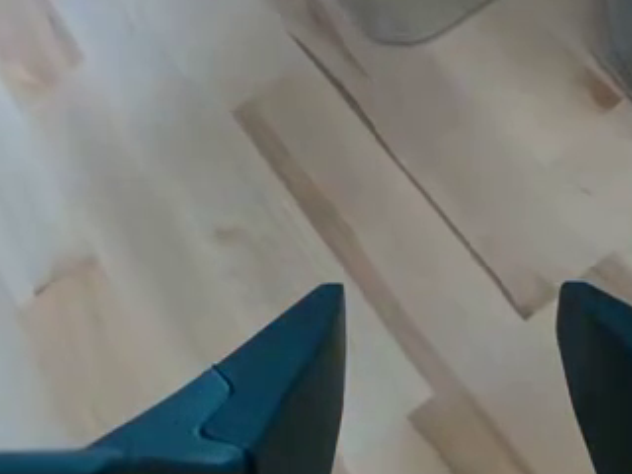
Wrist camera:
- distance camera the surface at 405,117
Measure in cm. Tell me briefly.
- In camera coordinates, the surface at 405,117 has a depth of 27.7 cm.
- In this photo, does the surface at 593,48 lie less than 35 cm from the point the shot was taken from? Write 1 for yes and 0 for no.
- 1
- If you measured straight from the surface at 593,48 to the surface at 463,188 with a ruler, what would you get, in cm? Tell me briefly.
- The distance separating the surface at 593,48 and the surface at 463,188 is roughly 8.2 cm.
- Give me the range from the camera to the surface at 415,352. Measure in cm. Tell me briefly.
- The surface at 415,352 has a depth from the camera of 25.1 cm.
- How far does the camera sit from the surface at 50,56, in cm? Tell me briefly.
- From the viewpoint of this photo, the surface at 50,56 is 35.0 cm away.
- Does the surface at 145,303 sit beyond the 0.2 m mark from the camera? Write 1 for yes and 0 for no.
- 1
